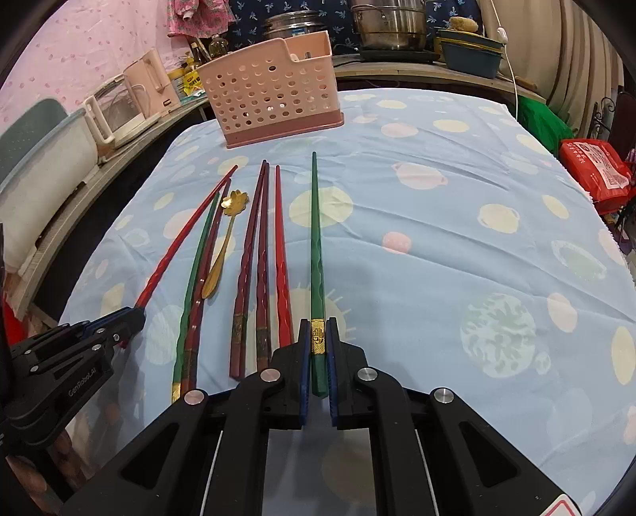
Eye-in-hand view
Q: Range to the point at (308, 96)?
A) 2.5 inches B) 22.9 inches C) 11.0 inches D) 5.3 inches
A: C) 11.0 inches
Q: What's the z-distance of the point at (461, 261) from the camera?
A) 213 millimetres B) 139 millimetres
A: B) 139 millimetres
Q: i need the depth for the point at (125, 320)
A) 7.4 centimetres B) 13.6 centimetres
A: B) 13.6 centimetres
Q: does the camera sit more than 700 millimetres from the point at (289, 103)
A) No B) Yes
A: A) No
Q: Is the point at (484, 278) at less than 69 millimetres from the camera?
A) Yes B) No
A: B) No
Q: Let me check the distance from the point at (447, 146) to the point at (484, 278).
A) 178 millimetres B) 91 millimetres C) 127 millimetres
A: A) 178 millimetres
